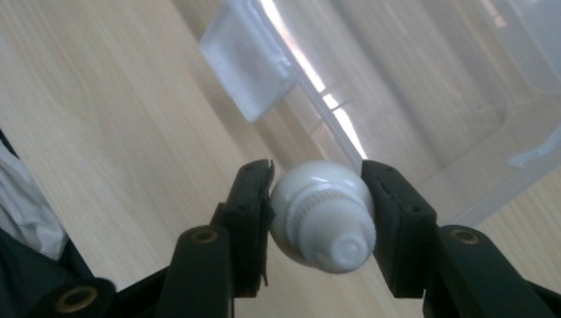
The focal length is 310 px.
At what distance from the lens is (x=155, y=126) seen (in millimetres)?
266

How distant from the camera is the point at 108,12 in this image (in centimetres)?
27.0

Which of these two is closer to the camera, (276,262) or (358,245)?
(358,245)

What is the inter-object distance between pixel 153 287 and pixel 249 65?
16.8 cm

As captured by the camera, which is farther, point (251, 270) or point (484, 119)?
point (484, 119)

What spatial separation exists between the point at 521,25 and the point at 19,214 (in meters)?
0.532

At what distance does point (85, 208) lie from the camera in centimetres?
25.9

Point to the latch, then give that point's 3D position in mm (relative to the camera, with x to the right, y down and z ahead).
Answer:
[248, 63], at (-21, -63, 208)

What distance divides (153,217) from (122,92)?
10.9 centimetres

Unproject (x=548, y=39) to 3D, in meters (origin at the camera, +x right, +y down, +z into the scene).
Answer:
(0.255, -0.114, 0.291)

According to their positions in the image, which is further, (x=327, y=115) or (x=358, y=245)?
(x=327, y=115)

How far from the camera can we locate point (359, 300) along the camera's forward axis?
0.267 meters

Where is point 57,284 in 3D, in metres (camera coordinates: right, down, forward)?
(-0.228, 0.129, 0.319)

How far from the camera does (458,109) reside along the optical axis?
282mm

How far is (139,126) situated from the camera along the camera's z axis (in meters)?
0.265

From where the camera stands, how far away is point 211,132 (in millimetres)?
268

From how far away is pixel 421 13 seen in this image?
0.937 ft

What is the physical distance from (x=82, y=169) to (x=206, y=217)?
11.0 centimetres
